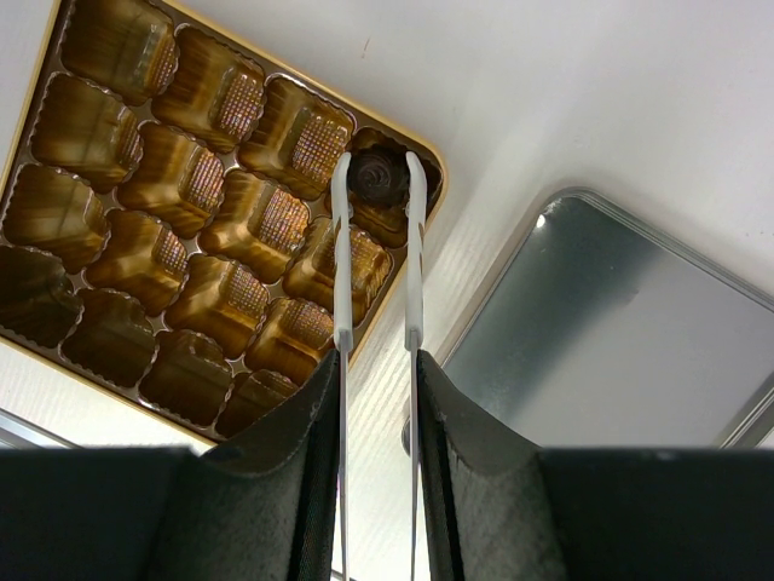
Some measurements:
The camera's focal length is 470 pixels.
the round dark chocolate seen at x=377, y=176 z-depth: 8in
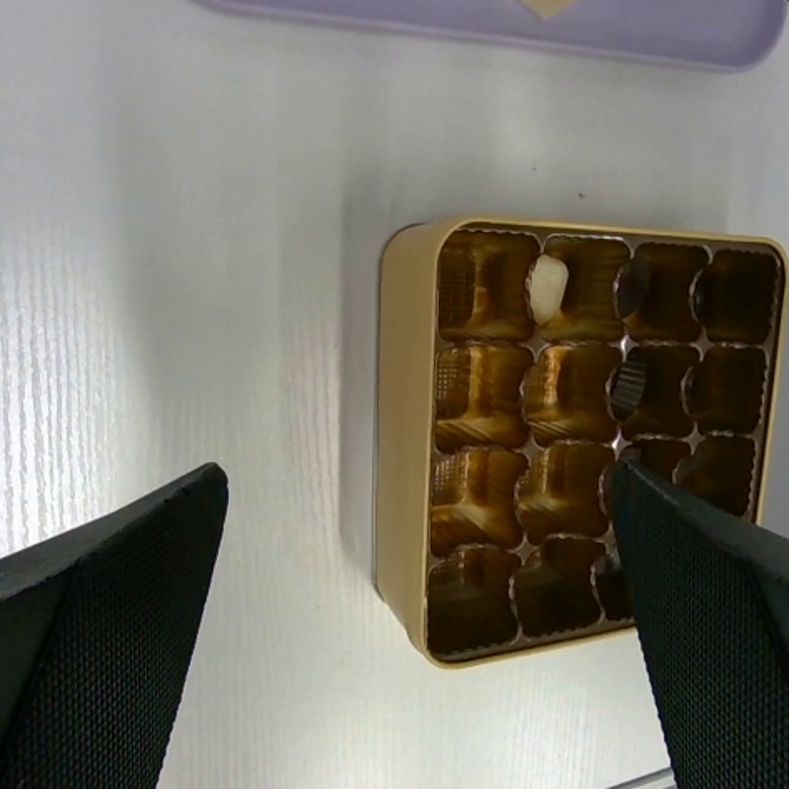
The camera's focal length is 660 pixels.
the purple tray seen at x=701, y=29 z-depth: 13in
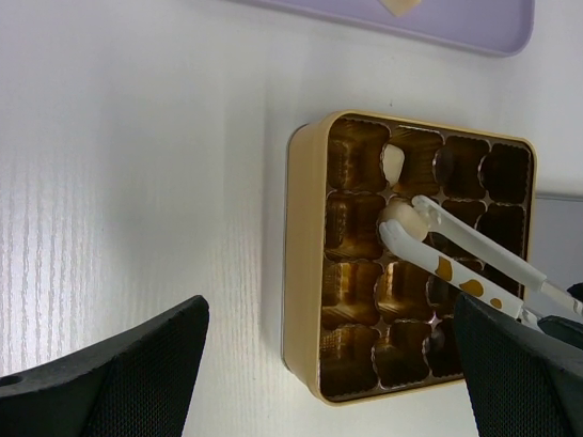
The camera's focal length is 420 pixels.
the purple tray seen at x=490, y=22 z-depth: 14in
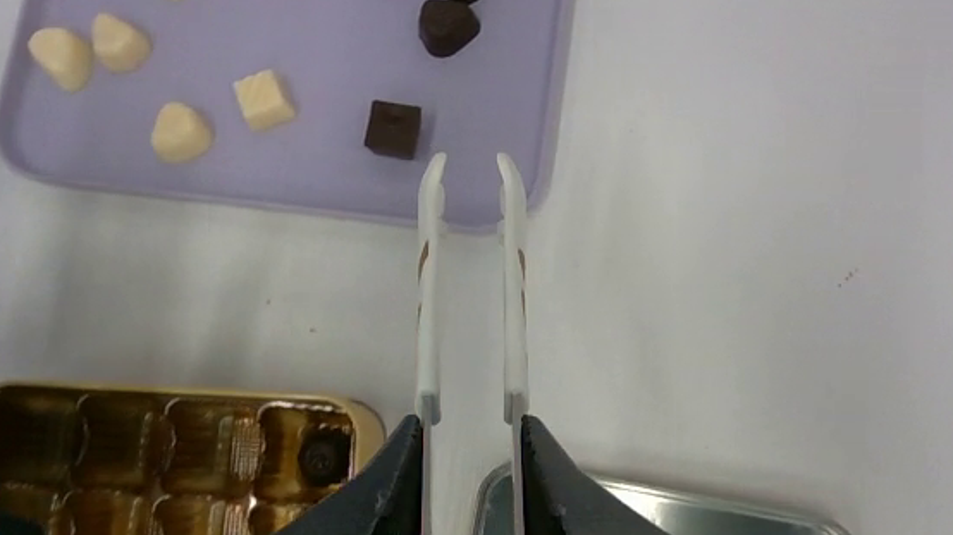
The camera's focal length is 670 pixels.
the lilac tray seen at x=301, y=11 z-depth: 15in
